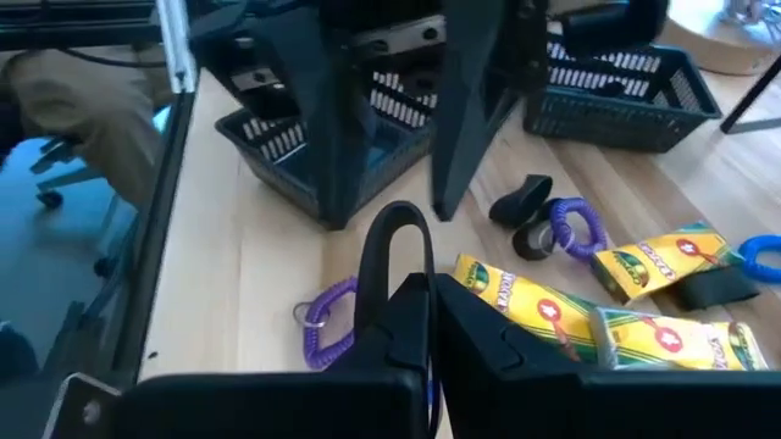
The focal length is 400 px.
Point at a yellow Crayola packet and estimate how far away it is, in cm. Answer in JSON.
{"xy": [643, 340], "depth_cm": 21.2}
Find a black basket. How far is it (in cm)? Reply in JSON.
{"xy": [641, 120], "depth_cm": 32.4}
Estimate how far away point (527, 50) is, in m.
0.14
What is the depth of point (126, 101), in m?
0.74
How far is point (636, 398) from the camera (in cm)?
3.6
